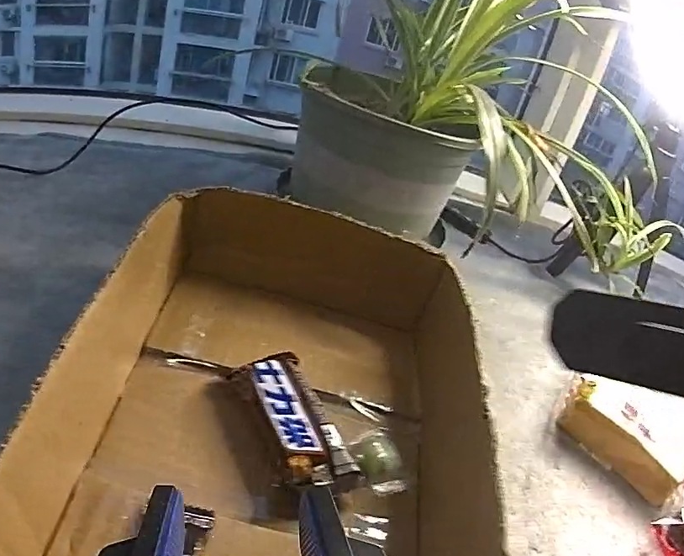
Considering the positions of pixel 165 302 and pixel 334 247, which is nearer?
pixel 165 302

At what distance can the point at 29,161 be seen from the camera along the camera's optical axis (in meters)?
0.399

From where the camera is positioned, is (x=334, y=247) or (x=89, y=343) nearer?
(x=89, y=343)

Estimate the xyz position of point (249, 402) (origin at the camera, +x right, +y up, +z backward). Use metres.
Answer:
(-0.044, -0.059, -0.240)

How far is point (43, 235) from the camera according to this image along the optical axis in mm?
319

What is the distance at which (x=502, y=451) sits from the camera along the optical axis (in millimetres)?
287

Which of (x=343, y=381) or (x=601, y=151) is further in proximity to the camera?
(x=601, y=151)

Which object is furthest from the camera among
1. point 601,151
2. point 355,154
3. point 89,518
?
point 601,151

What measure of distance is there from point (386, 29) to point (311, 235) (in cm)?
31.7

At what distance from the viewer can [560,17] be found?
33.6 centimetres

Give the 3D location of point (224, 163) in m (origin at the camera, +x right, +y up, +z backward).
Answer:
(-0.108, 0.112, -0.481)

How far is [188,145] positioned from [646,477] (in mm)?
487

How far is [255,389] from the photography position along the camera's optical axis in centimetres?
23.5

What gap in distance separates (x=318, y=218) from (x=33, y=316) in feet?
0.579

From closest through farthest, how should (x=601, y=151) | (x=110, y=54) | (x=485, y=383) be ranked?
(x=485, y=383)
(x=110, y=54)
(x=601, y=151)

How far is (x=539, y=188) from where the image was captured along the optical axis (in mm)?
571

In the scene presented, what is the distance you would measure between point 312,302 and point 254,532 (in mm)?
164

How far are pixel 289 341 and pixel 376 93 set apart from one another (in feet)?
0.792

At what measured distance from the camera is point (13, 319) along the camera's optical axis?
0.819ft

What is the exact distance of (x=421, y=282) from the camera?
319mm

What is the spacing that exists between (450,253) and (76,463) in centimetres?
36.5

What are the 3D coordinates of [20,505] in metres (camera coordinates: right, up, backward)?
(-0.105, -0.073, -0.134)

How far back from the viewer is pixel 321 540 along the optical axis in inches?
3.55
